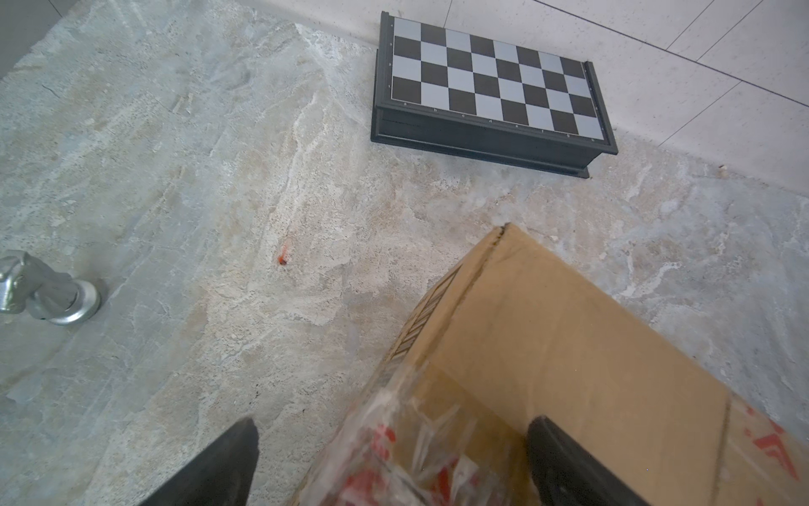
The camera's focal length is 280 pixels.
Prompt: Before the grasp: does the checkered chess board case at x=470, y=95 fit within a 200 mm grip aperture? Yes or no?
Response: Yes.

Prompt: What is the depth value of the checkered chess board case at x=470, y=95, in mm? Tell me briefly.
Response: 274 mm.

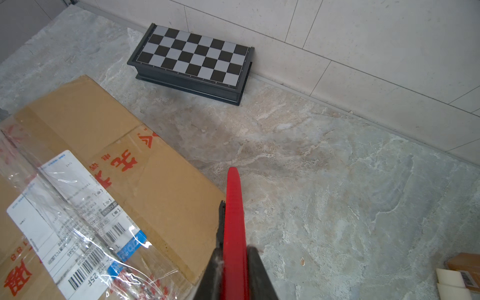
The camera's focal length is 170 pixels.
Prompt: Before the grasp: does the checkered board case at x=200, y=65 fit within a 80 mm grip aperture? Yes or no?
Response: No.

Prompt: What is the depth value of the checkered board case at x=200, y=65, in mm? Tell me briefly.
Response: 359 mm.

